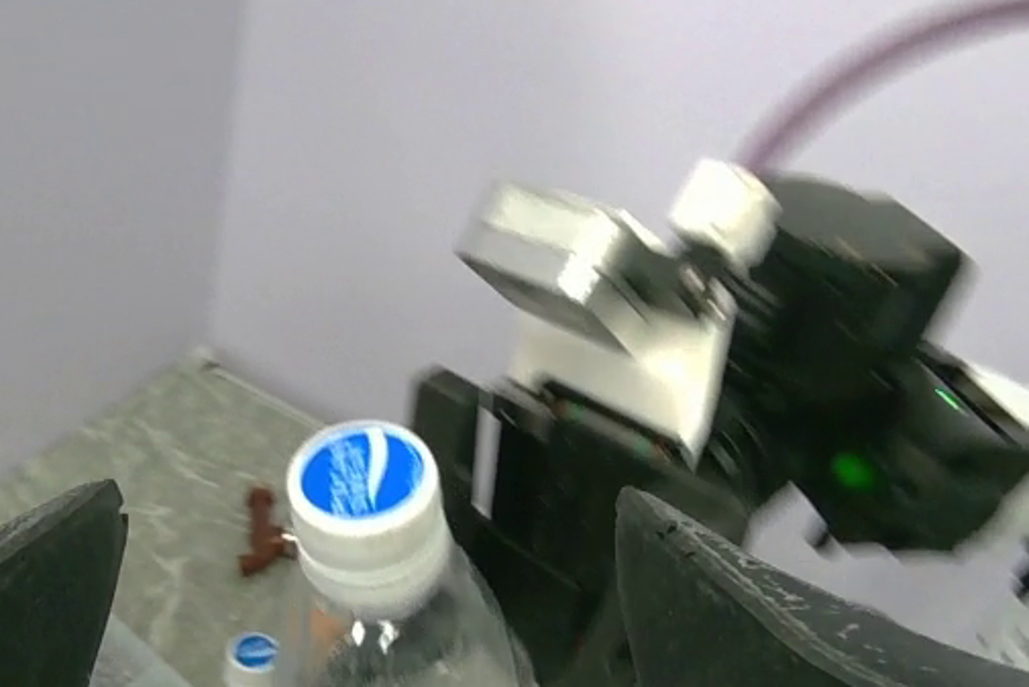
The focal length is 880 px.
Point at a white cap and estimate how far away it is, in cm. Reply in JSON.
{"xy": [359, 478], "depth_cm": 17.3}
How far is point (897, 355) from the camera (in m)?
0.285
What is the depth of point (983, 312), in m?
0.690
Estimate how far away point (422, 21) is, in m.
0.784
